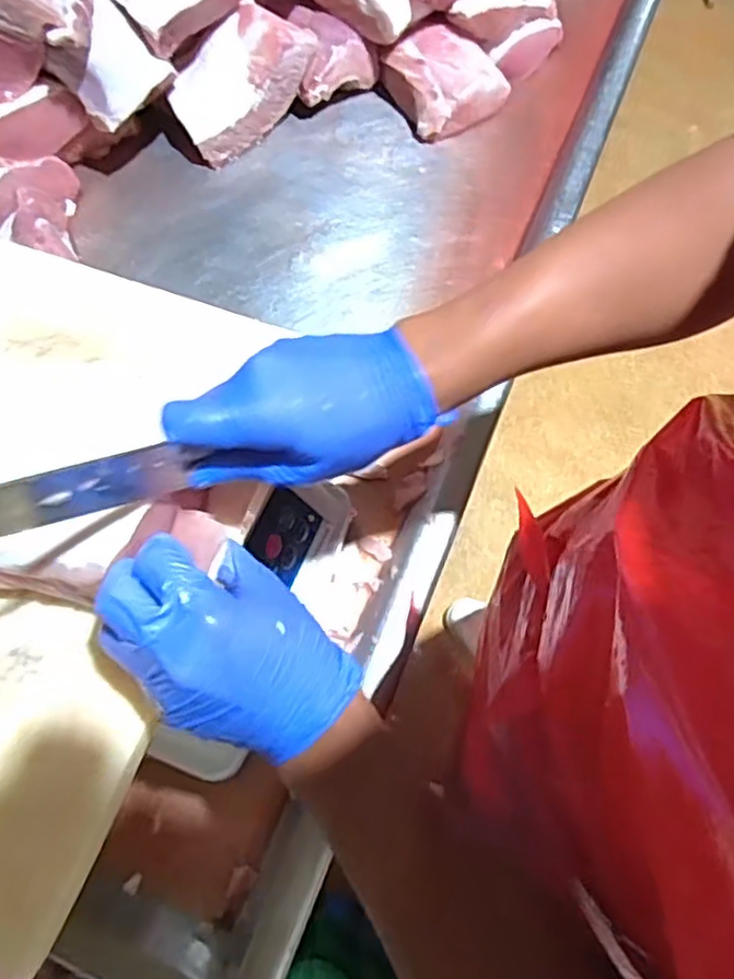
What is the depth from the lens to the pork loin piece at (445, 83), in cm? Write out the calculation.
Edge pixels: (411, 32), (474, 126)
Actual span across the view ≈ 13.4 cm
Span in pixels = √((474 − 411)² + (126 − 32)²) = 113 px
Focal length ≈ 700 px
Distance from the camera = focal length × actual span ÷ span in pixels = 700 × 13.4 ÷ 113 = 83.0 cm
